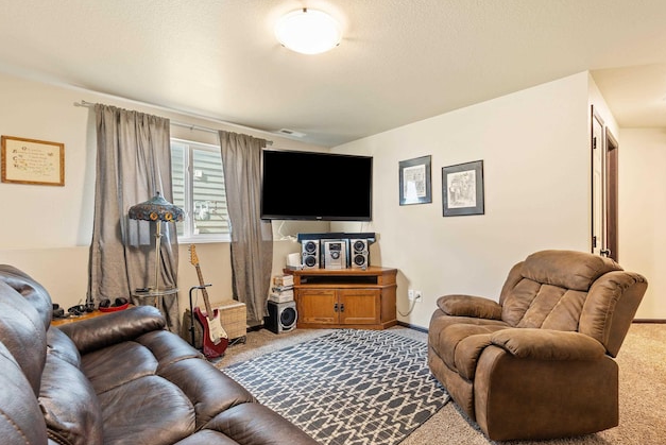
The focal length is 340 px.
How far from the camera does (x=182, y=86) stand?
277 centimetres

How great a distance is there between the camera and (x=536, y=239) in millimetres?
2862

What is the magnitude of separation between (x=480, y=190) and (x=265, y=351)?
8.34 feet

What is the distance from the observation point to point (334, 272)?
3.85 metres

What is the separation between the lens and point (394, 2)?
1767 mm

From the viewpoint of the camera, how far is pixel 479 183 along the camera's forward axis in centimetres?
321

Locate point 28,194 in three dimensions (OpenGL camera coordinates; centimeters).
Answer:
(-233, 21, -256)

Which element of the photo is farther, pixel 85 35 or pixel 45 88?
pixel 45 88

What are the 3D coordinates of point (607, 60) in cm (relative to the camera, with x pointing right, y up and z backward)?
(194, 115, -239)

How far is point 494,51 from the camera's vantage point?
7.44ft

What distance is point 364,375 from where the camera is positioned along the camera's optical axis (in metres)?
2.57

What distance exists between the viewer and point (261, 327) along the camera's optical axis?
3879mm

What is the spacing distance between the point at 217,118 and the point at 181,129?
395mm

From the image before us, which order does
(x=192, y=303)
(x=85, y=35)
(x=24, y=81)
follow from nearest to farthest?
(x=85, y=35)
(x=24, y=81)
(x=192, y=303)

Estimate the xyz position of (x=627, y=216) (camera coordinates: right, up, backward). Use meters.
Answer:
(3.54, 0.08, -4.06)

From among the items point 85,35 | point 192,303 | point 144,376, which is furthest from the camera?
point 192,303

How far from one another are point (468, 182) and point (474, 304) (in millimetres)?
1267

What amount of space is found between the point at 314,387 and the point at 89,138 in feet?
8.99

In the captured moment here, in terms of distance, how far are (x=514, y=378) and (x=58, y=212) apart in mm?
3400

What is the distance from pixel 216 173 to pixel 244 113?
0.73 metres

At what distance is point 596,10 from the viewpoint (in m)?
1.83

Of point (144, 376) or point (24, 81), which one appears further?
point (24, 81)

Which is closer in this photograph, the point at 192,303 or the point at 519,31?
the point at 519,31
